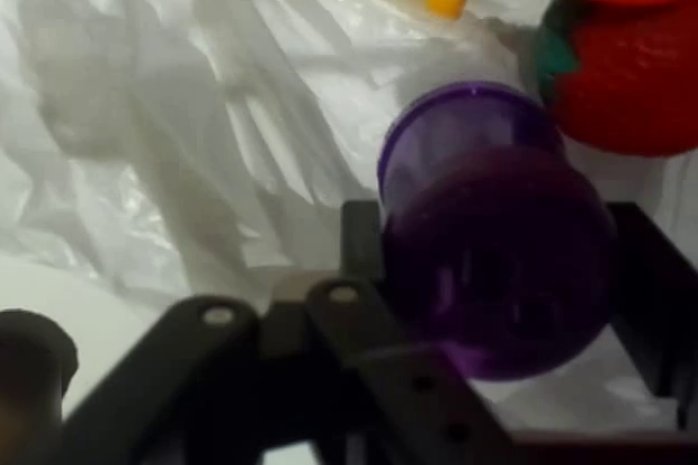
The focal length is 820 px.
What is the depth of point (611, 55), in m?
0.16
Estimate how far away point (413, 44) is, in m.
0.20
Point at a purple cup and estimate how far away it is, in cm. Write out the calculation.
Position in the image: (497, 215)
Edge pixels: (383, 238), (612, 222)
Span in pixels = √((612 - 383)² + (238 - 222)²) = 230 px
Real span ≈ 3.9 cm
Depth = focal length · real span / span in pixels = 820 · 3.9 / 230 = 13.9 cm
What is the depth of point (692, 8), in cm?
15.4
